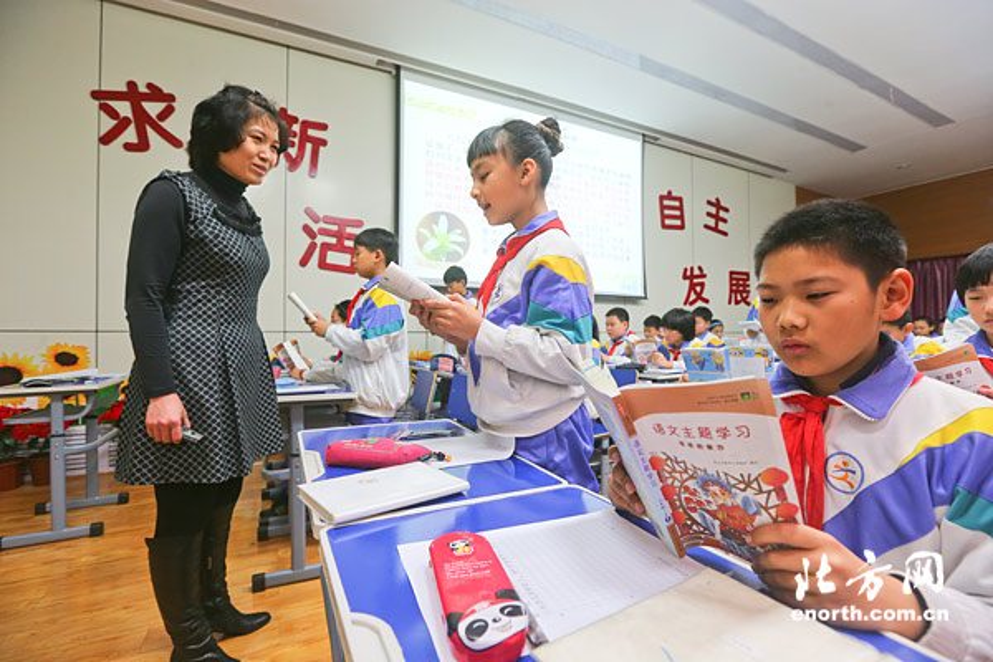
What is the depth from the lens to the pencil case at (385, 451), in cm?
89.6
